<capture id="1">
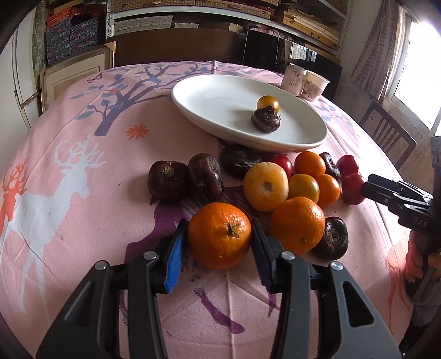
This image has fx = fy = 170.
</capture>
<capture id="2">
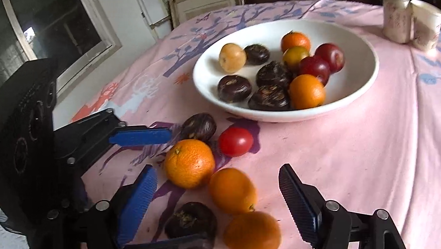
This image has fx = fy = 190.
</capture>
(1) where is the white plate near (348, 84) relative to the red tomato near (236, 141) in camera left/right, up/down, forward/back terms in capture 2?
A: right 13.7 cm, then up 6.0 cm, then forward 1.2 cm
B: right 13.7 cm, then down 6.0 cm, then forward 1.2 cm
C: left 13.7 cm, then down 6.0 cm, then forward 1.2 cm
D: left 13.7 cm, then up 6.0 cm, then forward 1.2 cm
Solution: A
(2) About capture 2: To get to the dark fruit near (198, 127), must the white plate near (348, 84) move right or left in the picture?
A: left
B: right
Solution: A
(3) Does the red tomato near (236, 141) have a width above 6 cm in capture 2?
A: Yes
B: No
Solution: B
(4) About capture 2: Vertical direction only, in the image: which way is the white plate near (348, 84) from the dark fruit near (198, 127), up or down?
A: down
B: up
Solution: B
